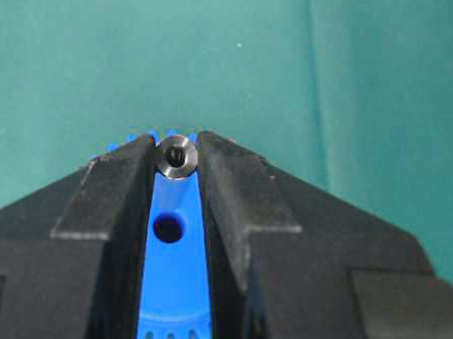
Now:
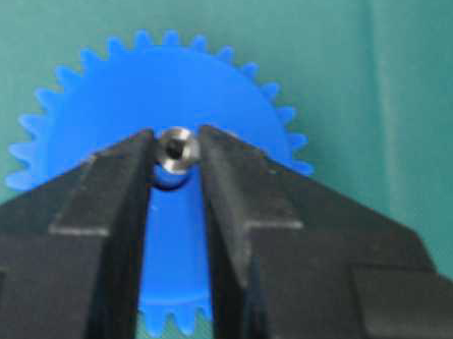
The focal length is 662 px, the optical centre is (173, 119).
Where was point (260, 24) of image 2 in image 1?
[236, 126]
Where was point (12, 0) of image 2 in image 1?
[56, 108]
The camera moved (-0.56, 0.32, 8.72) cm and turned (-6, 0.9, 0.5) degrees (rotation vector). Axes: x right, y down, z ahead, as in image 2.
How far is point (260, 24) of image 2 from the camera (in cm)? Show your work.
In image 1: (236, 126)
Lens distortion: small
Corrected for the turn = (236, 126) rotated by (6, -0.9, -0.5) degrees = (226, 56)
Parallax in x = 226 - 260 = -34 px
Pixels from centre = 226 - 173 = 53 px
Depth = (focal length * move right - pixels from centre * move ahead) / parallax = (662 * (-0.56) - 53 * 8.72) / (-34) = (-370.72 - 462.16) / (-34) = -832.88 / (-34) = 24.5 cm
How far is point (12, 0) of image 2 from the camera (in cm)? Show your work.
In image 1: (56, 108)
Lens distortion: small
Corrected for the turn = (56, 108) rotated by (6, -0.9, -0.5) degrees = (44, 39)
Parallax in y = 39 - 0 = 39 px
Pixels from centre = 39 - 119 = -80 px
Depth = (focal length * move down - pixels from centre * move ahead) / parallax = (662 * 0.32 - (-80) * 8.72) / 39 = (211.84 - (-697.6)) / 39 = 909.44 / 39 = 23.3 cm
